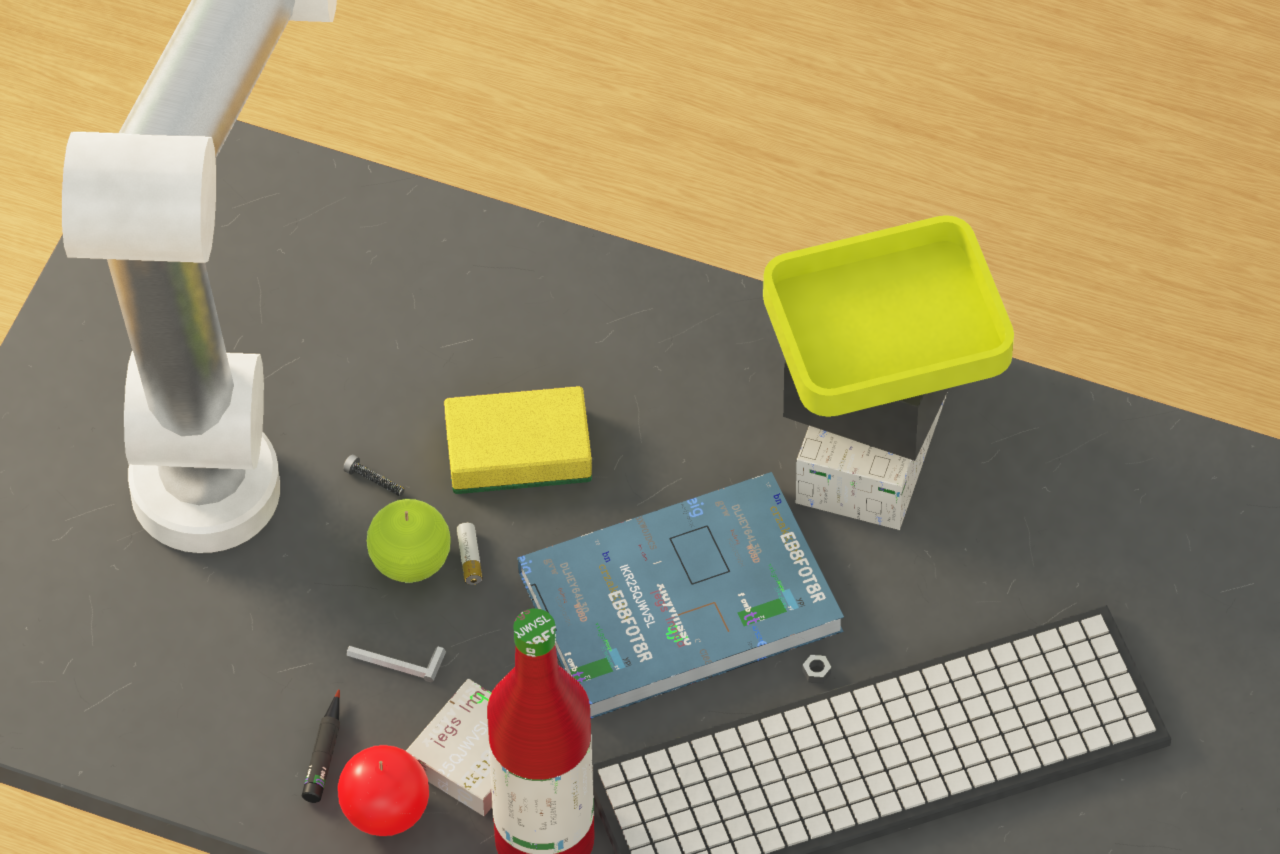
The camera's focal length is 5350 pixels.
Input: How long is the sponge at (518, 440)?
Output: 0.11 m
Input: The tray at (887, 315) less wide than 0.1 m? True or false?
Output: false
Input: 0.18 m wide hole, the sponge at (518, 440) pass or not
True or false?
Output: true
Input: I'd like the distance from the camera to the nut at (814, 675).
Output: 4.15 m
